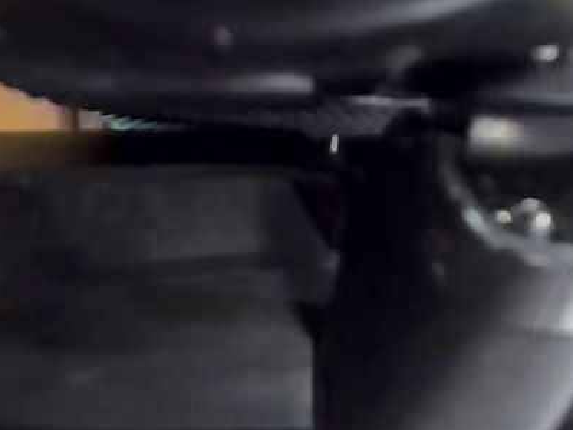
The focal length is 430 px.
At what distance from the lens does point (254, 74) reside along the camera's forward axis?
0.052 m

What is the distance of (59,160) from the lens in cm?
8.9

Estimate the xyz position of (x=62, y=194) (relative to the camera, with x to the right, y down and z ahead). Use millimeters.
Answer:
(-49, -4, 92)

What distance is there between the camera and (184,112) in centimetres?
6.2

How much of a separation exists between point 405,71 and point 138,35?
3.2 centimetres

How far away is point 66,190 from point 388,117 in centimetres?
6.9

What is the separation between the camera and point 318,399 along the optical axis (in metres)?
0.091

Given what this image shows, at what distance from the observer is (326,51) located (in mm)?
50

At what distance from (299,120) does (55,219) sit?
0.060 metres

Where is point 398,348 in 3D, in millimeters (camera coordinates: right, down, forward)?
(16, 19, 63)

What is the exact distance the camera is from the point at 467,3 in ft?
0.153

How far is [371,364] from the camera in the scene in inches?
2.70

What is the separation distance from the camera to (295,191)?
9.5cm

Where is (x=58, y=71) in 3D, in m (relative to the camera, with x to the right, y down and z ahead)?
(-0.029, -0.018, 0.053)

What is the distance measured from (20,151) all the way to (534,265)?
97mm

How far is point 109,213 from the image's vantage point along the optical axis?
95mm

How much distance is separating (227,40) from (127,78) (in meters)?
0.014

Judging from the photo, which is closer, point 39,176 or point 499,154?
point 499,154

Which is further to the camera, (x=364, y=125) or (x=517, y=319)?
(x=364, y=125)

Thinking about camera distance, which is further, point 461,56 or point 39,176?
point 39,176
